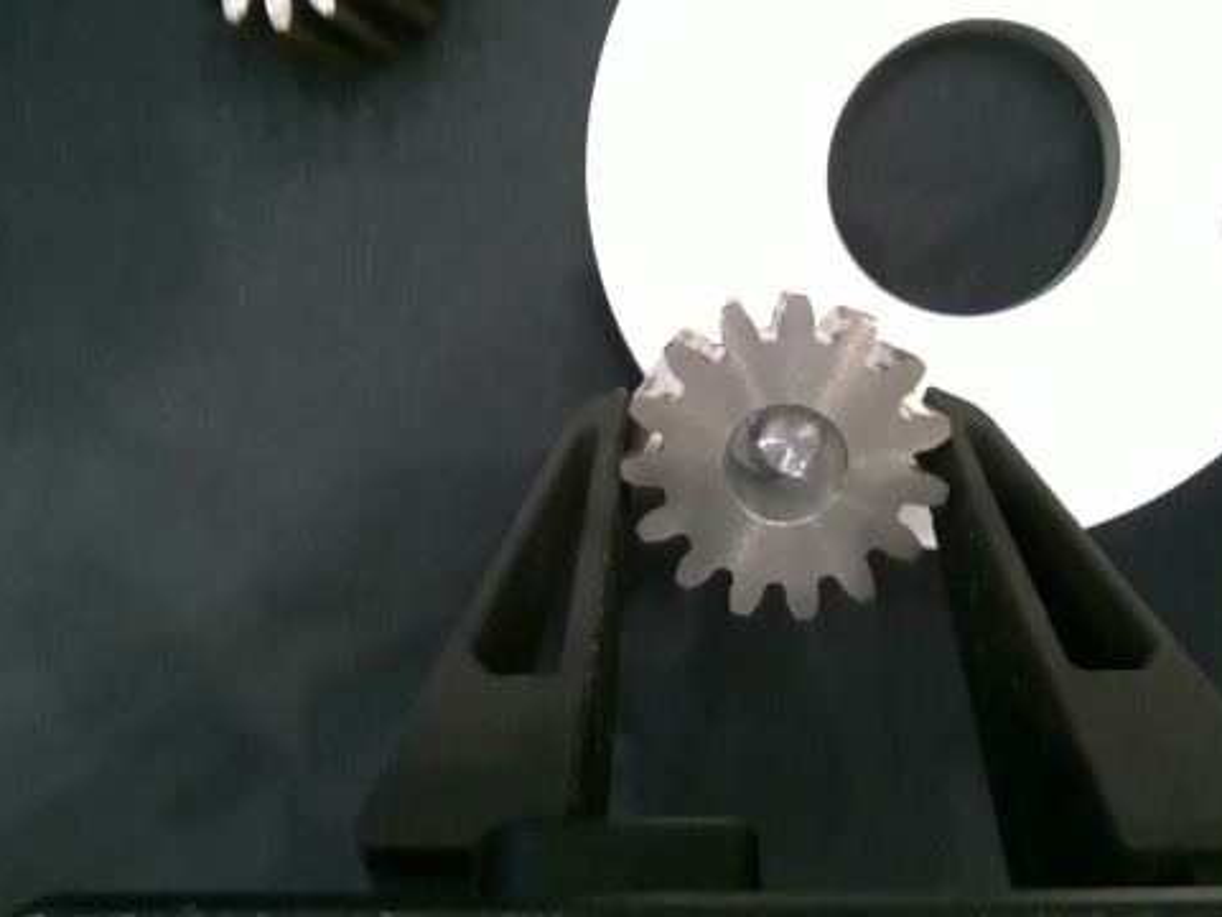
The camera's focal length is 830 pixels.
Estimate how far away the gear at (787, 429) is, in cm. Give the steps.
True size ≈ 3.7 cm
Edge pixels: (775, 582), (799, 295)
Size in pixels = √((799 − 775)² + (582 − 295)²) = 288 px
Distance from the camera = focal length × true size ÷ size in pixels = 830 × 3.7 ÷ 288 = 10.7 cm
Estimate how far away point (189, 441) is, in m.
0.17
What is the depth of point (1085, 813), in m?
0.07
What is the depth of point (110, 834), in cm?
19.0
